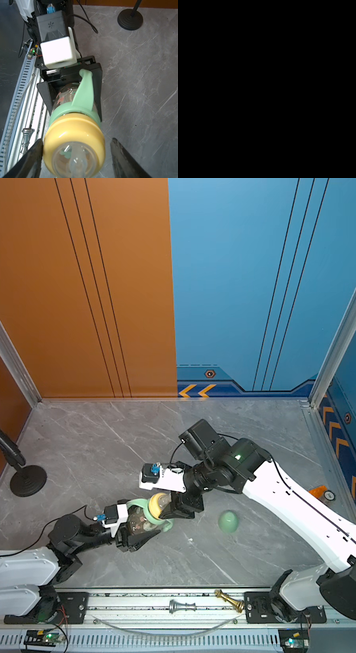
**Question:** Per the end effector's camera, does it need to go up or down to point at the pale yellow collar near [72, 135]?
**Answer:** Up.

